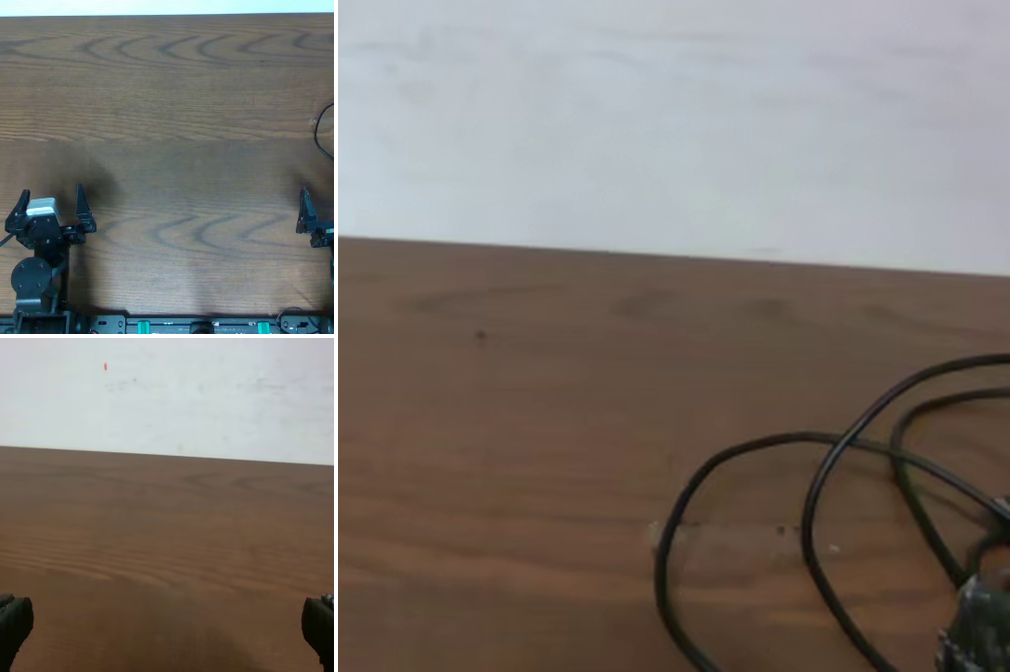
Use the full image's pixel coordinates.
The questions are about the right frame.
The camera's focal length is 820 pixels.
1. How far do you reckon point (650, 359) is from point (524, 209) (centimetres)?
18.3 cm
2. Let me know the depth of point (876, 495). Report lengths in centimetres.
39.6 cm
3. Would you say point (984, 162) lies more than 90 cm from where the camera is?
No
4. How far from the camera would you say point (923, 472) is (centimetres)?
41.9 cm
